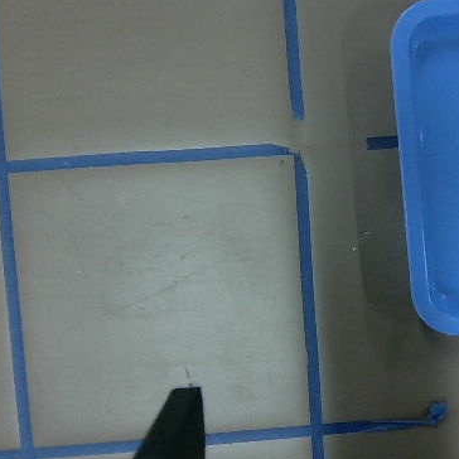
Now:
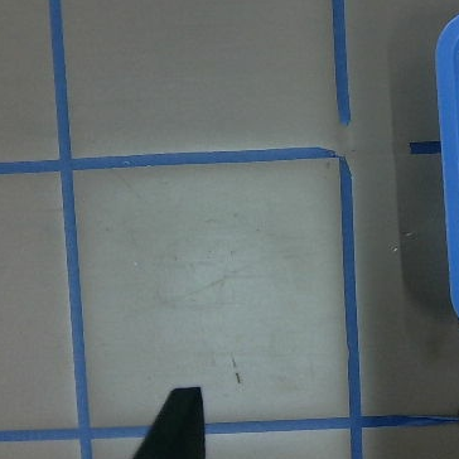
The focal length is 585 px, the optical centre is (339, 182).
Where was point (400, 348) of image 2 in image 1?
[361, 351]
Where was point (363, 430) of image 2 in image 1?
[325, 438]
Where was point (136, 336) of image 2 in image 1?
[81, 348]
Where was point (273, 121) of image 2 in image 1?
[222, 118]
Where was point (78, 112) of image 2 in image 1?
[13, 111]
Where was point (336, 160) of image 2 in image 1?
[290, 158]
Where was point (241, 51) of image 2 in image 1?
[187, 44]
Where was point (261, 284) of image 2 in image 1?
[214, 289]
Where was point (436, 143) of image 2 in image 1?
[394, 137]
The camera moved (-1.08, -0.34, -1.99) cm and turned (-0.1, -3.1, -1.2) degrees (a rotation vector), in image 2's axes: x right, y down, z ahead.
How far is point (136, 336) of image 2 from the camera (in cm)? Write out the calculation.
In image 1: (81, 348)
Lens distortion: small
With the camera's turn undone = (81, 348) rotated by (0.1, 3.1, 1.2) degrees = (115, 338)
Shift in x = 115 - 136 = -21 px
Pixels from centre = 115 - 339 = -224 px
Depth = (focal length * move right - pixels from centre * move ahead) / shift = (585 * (-1.08) - (-224) * (-1.99)) / (-21) = (-631.8 - 445.76) / (-21) = -1077.56 / (-21) = 51.3 cm
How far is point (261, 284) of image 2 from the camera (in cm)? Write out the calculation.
In image 1: (214, 289)
Lens distortion: small
With the camera's turn undone = (214, 289) rotated by (0.1, 3.1, 1.2) degrees = (245, 285)
Shift in x = 245 - 261 = -16 px
Pixels from centre = 245 - 339 = -94 px
Depth = (focal length * move right - pixels from centre * move ahead) / shift = (585 * (-1.08) - (-94) * (-1.99)) / (-16) = (-631.8 - 187.06) / (-16) = -818.86 / (-16) = 51.2 cm
